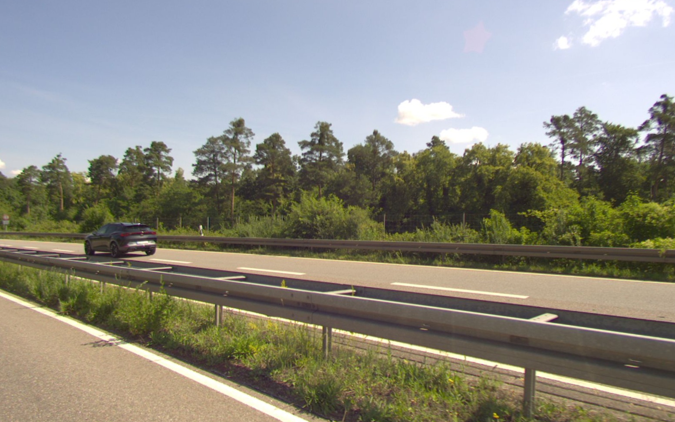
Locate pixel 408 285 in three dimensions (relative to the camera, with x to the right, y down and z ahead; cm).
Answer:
(157, 161, 960)

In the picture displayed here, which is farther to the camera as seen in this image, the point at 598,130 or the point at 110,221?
the point at 598,130

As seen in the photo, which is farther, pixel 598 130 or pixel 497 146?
pixel 598 130

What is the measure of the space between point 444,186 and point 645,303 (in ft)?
176

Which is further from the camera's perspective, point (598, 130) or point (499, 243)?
point (598, 130)

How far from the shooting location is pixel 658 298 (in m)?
7.42

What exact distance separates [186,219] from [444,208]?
40.5m

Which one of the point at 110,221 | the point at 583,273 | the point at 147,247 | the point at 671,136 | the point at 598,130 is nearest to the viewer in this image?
the point at 583,273

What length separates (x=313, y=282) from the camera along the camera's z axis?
10.3 metres

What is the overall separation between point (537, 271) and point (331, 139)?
207ft

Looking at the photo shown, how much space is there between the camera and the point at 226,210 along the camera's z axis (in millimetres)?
76993

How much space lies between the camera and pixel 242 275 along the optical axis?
11822 millimetres

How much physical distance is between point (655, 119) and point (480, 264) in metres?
69.4

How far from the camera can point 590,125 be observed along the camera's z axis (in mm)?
72922

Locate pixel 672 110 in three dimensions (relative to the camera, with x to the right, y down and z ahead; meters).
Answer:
(49.17, -14.30, 64.32)

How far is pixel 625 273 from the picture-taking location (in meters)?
10.3

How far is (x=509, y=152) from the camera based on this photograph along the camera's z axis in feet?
192

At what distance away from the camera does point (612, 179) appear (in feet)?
232

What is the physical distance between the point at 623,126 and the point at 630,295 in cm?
7836

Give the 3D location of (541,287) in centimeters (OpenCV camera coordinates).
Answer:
(416, 152, 886)

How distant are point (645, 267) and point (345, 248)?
30.2ft

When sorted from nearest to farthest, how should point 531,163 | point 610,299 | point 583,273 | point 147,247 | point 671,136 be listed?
point 610,299 → point 583,273 → point 147,247 → point 531,163 → point 671,136

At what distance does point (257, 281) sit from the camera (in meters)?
10.7
